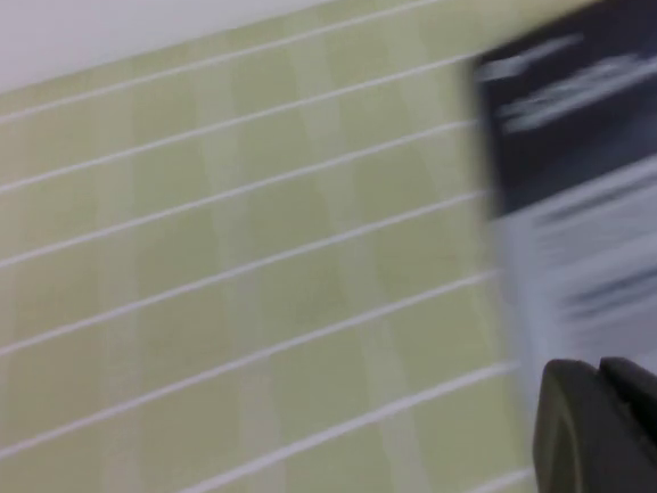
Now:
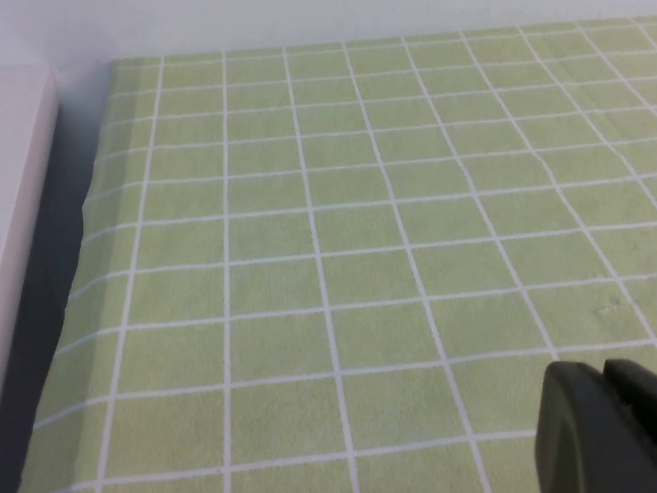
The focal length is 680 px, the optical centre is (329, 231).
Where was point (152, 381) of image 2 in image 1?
out of view
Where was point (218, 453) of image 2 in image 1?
out of view
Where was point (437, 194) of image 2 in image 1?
[275, 453]
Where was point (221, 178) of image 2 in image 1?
out of view
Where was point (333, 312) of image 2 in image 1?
out of view
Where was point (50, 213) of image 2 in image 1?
out of view
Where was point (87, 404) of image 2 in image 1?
out of view
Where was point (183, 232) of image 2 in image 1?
out of view
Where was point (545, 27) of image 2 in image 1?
[402, 15]
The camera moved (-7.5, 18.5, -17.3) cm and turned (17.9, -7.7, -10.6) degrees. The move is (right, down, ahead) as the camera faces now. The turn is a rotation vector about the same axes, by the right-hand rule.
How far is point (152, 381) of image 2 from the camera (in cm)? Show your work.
Same point in image 1: out of view, so can't triangulate
Estimated depth ≈ 30.5 cm
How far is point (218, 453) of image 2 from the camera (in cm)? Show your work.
Same point in image 1: out of view, so can't triangulate
Estimated depth ≈ 27.6 cm
